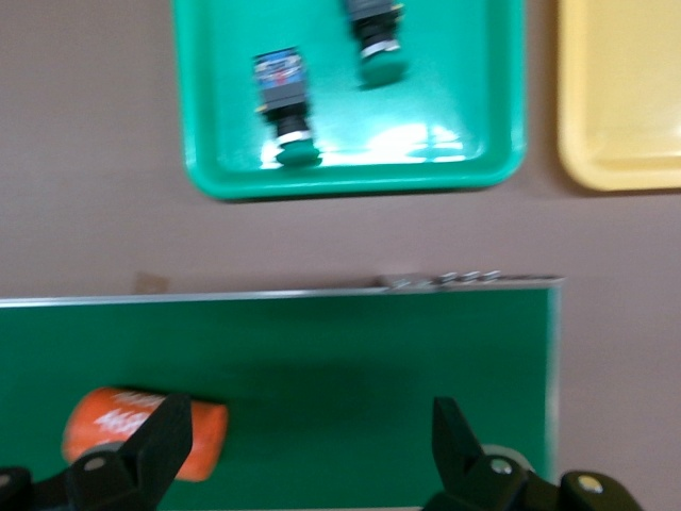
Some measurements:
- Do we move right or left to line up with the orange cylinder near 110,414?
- Left.
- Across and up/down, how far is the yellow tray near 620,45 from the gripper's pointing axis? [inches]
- Right by 8.9 in, then up by 8.0 in.
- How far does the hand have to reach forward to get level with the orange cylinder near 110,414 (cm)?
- 9.0 cm.
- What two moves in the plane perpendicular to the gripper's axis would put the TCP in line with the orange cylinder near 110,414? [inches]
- Left by 5.3 in, then down by 2.0 in.
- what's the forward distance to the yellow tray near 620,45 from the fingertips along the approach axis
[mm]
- 173 mm.
